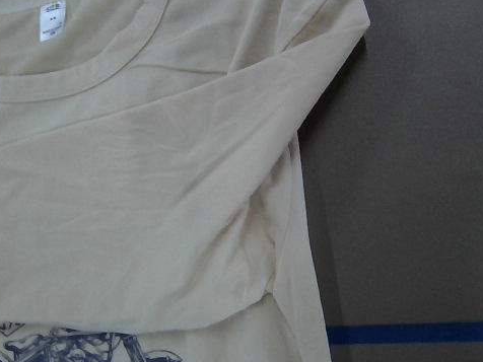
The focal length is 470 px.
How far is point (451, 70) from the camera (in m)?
0.245
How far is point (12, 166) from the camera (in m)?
0.309
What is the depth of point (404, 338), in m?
0.242
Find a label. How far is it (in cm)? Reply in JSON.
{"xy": [52, 12], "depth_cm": 31.2}
